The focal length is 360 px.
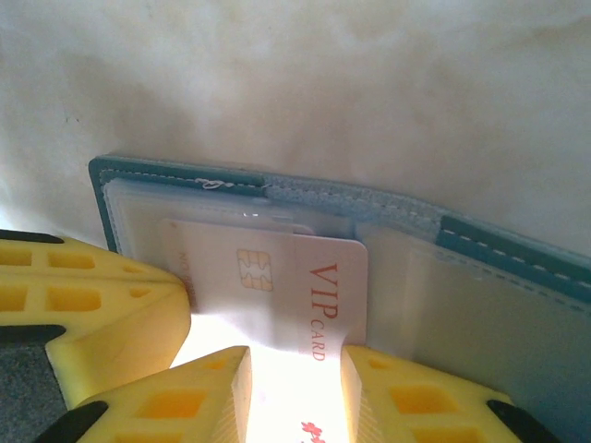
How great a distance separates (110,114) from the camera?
101mm

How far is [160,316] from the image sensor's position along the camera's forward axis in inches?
3.44

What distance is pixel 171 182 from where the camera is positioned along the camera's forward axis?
0.10m

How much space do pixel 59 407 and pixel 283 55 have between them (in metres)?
0.08

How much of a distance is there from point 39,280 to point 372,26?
0.280ft

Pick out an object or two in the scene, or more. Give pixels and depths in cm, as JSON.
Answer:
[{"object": "VIP card", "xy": [305, 277], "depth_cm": 8.7}]

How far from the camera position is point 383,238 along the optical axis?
77 mm

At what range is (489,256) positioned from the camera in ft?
0.24

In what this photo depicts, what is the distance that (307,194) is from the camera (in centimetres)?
8.3

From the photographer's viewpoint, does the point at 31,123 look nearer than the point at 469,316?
No

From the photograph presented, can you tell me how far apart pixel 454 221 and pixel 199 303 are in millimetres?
72

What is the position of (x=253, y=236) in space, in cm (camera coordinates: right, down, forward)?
(-1.0, 0.3, 8.7)

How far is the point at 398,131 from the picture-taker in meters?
0.07

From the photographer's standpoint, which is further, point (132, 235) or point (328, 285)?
point (132, 235)

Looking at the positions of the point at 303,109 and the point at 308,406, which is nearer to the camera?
the point at 303,109

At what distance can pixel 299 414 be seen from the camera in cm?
11.0

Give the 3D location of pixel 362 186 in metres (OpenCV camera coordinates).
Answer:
(0.015, -0.008, 0.080)

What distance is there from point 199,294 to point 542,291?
8.3 cm
